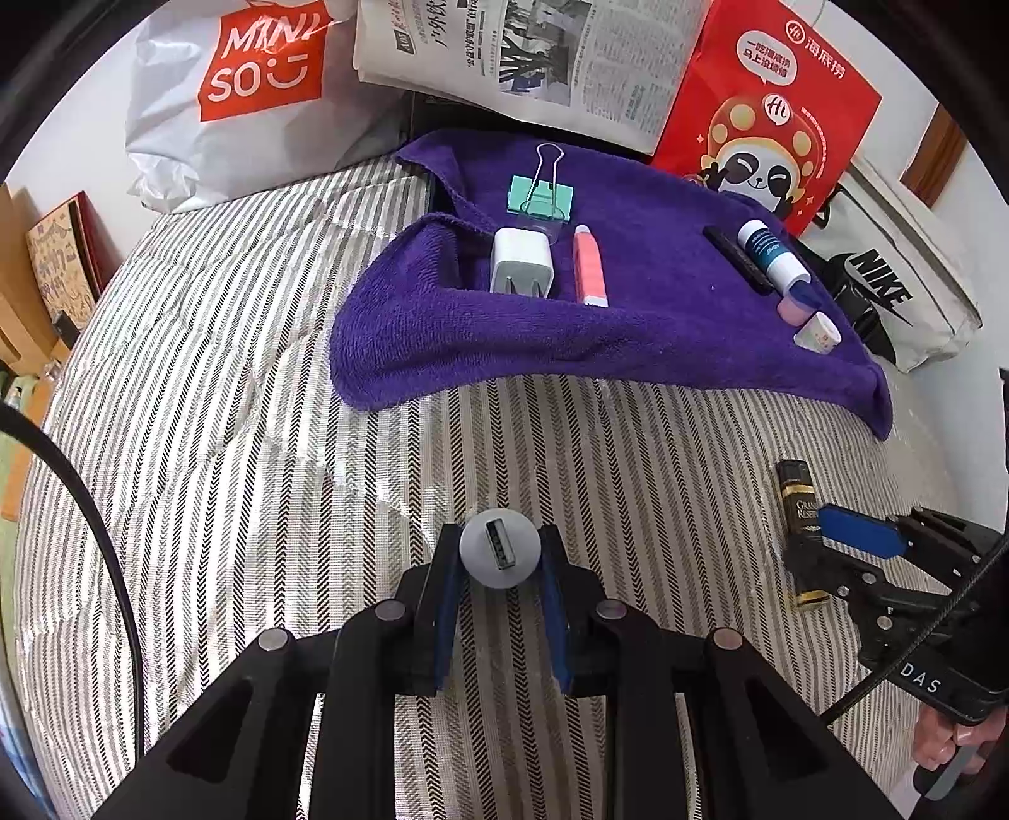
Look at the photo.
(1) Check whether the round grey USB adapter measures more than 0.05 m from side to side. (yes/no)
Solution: No
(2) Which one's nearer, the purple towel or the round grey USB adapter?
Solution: It looks like the round grey USB adapter is nearer.
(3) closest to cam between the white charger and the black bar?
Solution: The white charger, I think.
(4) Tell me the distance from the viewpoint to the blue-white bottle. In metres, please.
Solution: Close to 0.243 m.
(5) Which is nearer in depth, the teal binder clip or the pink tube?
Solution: The pink tube is closer to the camera.
